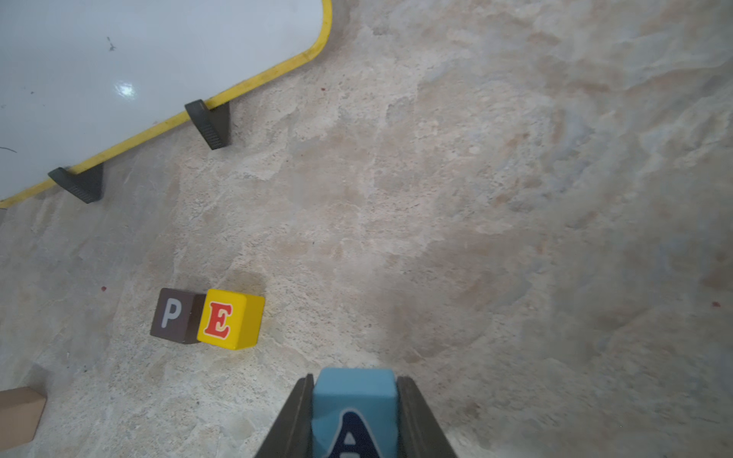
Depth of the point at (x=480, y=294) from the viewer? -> 13.7 cm, roughly.
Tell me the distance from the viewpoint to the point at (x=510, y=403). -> Approximately 12.4 cm.
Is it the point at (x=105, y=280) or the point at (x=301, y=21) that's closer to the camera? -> the point at (x=301, y=21)
